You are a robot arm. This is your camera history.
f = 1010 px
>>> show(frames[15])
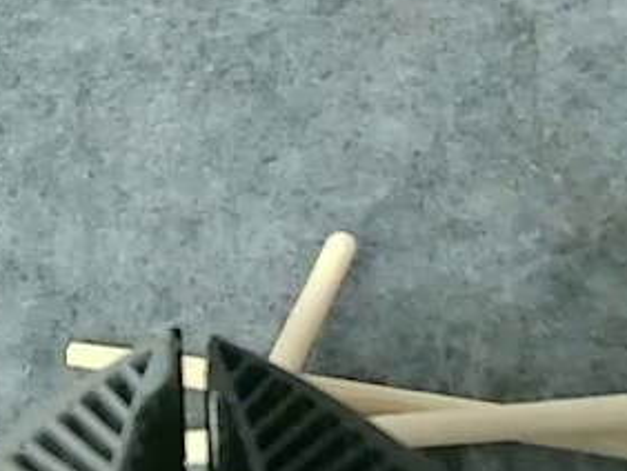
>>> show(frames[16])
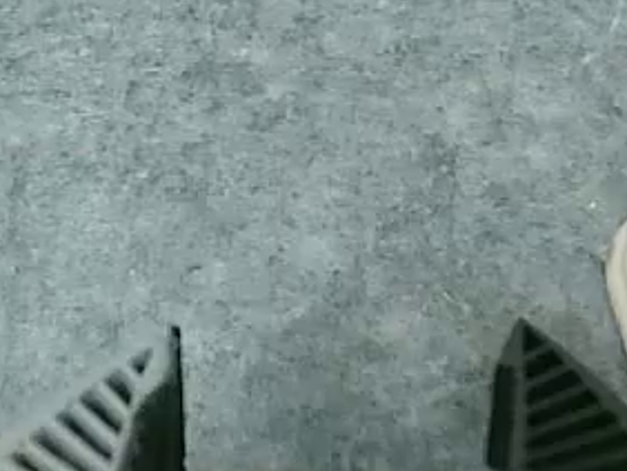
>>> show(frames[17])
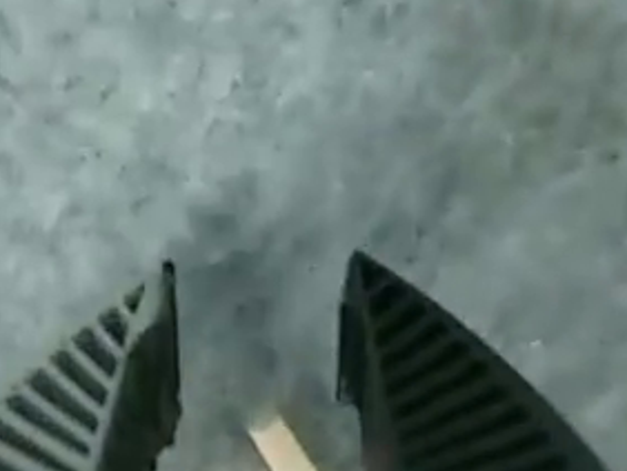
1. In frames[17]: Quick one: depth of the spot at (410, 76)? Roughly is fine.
About 13cm.
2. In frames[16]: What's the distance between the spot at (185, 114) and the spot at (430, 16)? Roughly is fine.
~6cm
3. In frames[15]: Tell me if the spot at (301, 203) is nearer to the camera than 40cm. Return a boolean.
True
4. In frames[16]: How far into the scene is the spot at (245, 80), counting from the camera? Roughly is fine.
Around 21cm.
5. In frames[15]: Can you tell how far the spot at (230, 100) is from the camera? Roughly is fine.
Close to 19cm.
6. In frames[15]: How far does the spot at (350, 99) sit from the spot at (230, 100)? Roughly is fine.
Roughly 2cm in a straight line.
